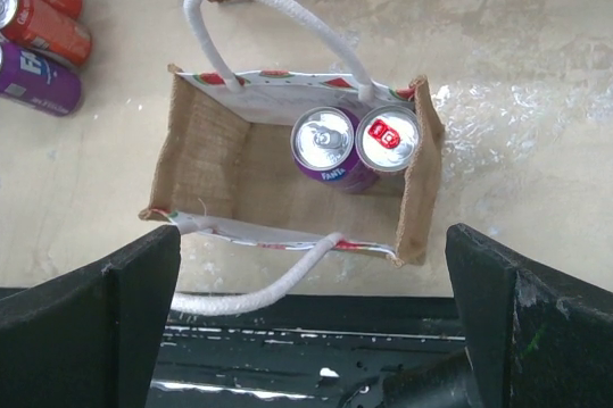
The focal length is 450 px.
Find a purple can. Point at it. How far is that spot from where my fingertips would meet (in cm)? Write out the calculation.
Where the fingertips would meet: at (312, 233), depth ≈ 15.0 cm
Purple can: at (8, 71), depth ≈ 50.3 cm
Forward = object depth - fingertip depth = 50.3 - 15.0 = 35.3 cm
Right of the fingertips ≈ -34.9 cm
Down from the fingertips ≈ -14.6 cm
Total distance = √(forward² + right² + down²) = √(35.3² + (-34.9)² + (-14.6)²) = 51.7 cm
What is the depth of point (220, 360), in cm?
48.4
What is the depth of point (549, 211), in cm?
41.3
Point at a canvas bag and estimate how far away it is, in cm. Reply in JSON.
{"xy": [231, 184], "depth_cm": 47.6}
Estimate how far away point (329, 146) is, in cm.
36.3
